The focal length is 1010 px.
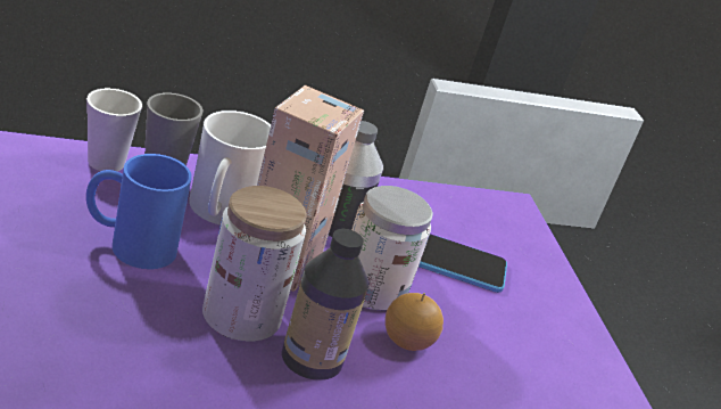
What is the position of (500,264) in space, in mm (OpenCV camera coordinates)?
(175, 75, 1273)

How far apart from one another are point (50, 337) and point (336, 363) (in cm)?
28.1

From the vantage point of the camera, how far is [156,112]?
3.987 feet

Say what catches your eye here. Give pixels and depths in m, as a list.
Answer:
- jar [254, 263]: 0.983 m
- phone [464, 263]: 1.255 m
- bottle [326, 309]: 0.975 m
- cup [110, 128]: 1.196 m

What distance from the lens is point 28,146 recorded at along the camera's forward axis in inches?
48.87

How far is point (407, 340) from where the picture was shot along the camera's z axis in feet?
3.51

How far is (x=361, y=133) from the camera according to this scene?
1164 mm

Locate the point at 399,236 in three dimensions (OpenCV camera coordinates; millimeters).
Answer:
(42, 34, 1088)

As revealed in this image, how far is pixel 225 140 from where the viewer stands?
1.24 meters

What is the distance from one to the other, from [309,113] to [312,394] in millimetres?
286

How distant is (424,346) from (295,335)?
0.15 m

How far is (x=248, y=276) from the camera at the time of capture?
3.254 feet

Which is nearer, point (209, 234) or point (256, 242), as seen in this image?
point (256, 242)

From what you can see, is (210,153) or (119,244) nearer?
(119,244)

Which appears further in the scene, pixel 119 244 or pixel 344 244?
pixel 119 244

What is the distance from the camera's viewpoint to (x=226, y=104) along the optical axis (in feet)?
9.61

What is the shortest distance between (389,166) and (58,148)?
1674mm

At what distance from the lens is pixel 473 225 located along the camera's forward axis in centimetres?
135.3
